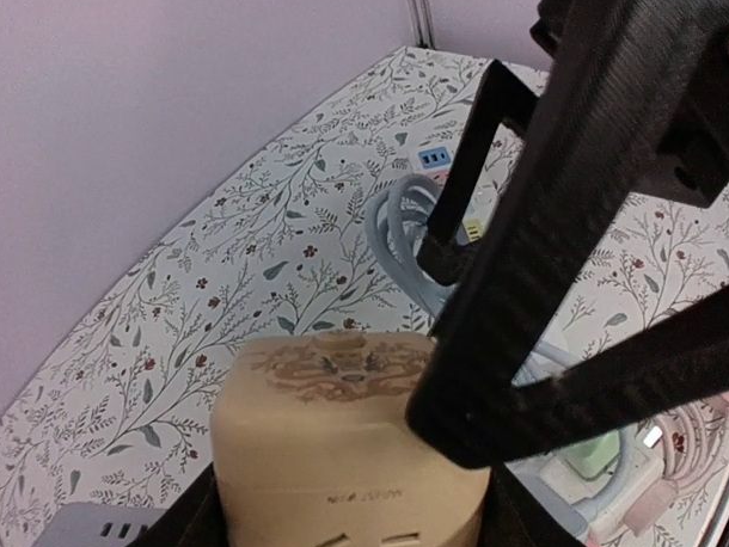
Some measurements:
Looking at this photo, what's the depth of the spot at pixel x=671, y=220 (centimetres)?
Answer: 36.5 cm.
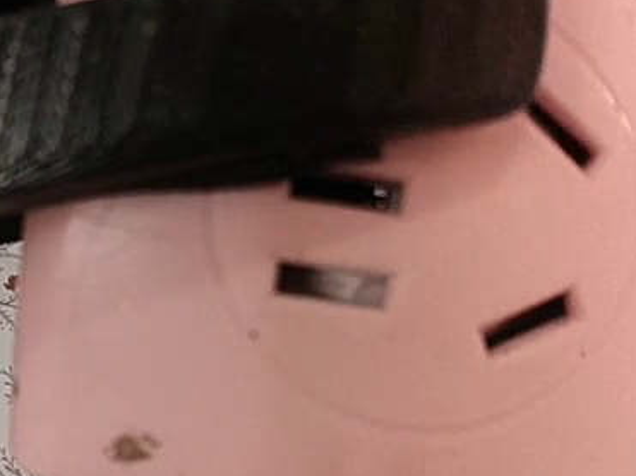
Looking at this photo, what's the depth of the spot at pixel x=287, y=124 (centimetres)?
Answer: 3.2 cm.
